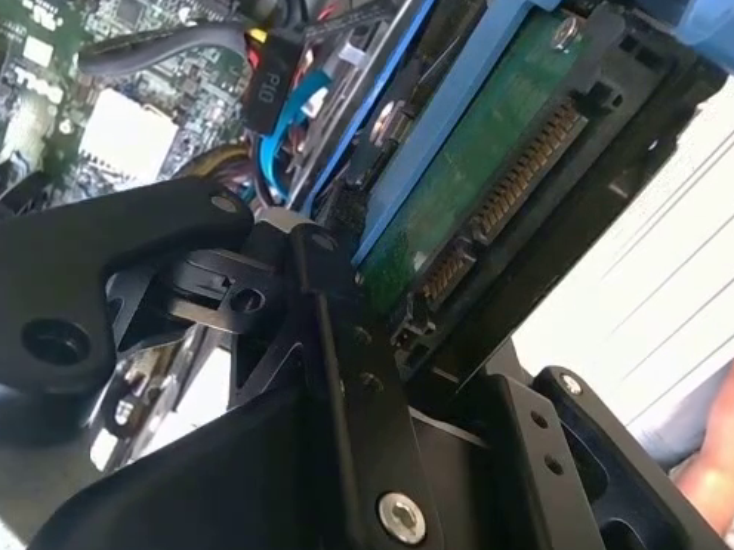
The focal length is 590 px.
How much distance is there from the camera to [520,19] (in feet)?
0.35

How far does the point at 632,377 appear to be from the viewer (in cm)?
45.4

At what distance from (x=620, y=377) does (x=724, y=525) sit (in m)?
0.31

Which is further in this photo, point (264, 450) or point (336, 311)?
point (336, 311)

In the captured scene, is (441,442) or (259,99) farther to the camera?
(259,99)

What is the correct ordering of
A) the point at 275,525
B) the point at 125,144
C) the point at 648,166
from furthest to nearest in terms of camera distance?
the point at 125,144 > the point at 648,166 > the point at 275,525

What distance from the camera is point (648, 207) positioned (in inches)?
14.87

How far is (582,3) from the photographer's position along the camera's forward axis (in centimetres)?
9.4

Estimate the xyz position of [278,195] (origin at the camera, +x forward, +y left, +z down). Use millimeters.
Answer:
(252, 38, -34)

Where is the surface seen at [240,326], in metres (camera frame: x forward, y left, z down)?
(0.109, 0.023, 0.009)

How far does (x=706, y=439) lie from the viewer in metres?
0.62

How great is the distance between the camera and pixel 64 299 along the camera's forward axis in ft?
0.23

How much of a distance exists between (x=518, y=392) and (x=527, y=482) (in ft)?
0.07

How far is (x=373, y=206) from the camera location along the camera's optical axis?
137 mm

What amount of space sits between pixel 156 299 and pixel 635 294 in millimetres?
387

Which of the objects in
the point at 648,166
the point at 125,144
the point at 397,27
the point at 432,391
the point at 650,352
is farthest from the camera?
the point at 650,352

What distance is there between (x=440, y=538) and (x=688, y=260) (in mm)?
397

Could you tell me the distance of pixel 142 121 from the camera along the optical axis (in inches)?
12.71

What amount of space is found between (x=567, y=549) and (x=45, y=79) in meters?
0.34

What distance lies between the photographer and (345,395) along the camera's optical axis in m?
0.08

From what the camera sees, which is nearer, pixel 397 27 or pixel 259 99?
pixel 259 99

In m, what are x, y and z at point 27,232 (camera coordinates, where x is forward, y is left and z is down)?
(0.078, 0.046, -0.006)

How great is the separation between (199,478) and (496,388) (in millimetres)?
56
